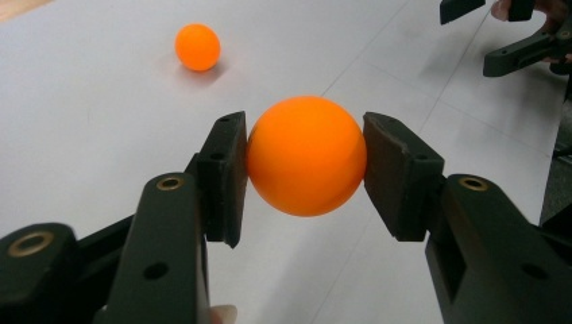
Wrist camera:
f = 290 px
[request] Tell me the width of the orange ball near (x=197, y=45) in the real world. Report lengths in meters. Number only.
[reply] 0.038
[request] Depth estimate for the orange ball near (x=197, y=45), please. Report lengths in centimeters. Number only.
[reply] 25.2
